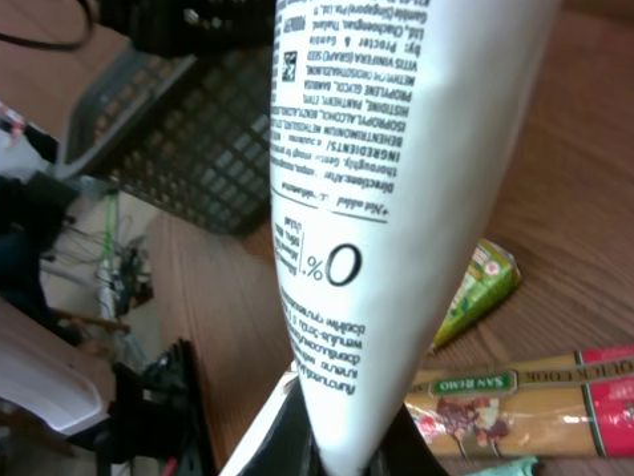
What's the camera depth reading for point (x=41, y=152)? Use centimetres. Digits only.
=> 351.1
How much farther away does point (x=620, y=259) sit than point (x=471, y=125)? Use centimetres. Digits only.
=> 32.7
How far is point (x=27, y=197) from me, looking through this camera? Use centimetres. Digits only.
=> 324.0
